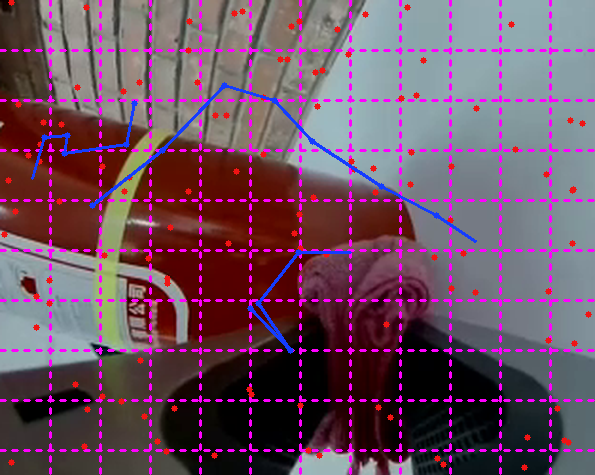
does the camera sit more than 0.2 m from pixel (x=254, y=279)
No.
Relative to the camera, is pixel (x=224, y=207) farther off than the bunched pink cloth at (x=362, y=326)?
Yes.
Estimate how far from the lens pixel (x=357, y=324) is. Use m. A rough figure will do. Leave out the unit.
0.10
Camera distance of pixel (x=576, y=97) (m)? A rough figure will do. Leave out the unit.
0.06
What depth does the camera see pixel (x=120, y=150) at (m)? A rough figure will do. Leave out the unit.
0.13
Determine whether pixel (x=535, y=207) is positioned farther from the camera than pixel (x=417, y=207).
No.
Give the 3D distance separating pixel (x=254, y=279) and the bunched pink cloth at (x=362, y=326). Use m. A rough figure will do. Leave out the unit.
0.06
